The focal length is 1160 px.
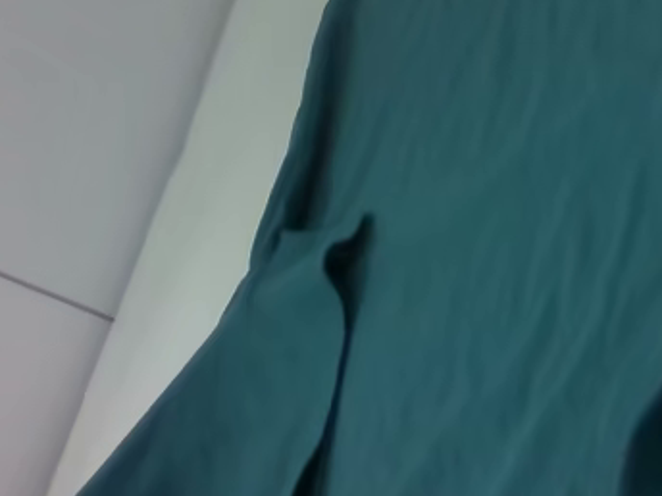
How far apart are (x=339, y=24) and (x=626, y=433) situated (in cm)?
48.7

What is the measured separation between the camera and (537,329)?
15.72 inches

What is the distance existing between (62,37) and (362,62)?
48.1 centimetres

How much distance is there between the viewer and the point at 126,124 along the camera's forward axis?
1106 millimetres

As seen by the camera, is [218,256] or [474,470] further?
[218,256]

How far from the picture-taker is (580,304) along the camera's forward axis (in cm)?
38.2

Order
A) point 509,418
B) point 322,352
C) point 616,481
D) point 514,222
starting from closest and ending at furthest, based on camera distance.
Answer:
1. point 616,481
2. point 509,418
3. point 514,222
4. point 322,352

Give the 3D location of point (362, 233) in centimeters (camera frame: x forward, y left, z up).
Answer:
(58.0, -1.6, 0.7)

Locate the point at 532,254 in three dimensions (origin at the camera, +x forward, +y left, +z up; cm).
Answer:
(42.3, -7.3, -0.3)

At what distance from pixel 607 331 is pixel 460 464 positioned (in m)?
0.078

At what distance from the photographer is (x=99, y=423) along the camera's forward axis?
930 mm

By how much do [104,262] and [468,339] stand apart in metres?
0.680

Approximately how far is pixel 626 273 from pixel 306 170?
0.340 m

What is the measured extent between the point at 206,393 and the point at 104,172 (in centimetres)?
50.3

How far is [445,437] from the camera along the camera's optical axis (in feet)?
1.389

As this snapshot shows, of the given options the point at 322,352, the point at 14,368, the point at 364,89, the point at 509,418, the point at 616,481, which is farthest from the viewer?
the point at 14,368

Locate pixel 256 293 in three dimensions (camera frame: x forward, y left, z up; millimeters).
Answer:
(655, 41, -25)

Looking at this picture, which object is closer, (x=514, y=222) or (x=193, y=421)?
(x=514, y=222)

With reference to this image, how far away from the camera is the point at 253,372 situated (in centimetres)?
61.4

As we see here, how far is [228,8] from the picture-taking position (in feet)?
3.894

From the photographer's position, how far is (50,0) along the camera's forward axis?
3.588 ft

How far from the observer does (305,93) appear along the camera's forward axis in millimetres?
739

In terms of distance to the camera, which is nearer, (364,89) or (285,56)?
(364,89)
